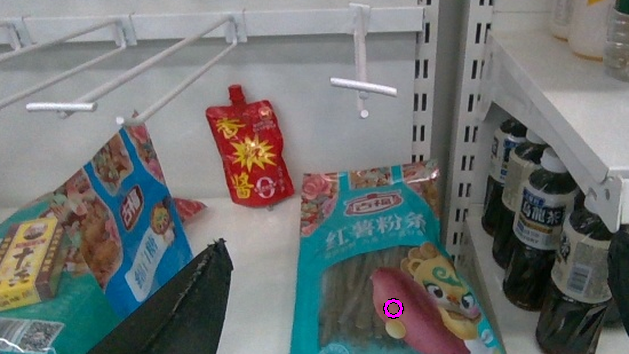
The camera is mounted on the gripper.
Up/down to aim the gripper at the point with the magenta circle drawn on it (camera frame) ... down
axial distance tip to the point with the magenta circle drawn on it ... 231 mm
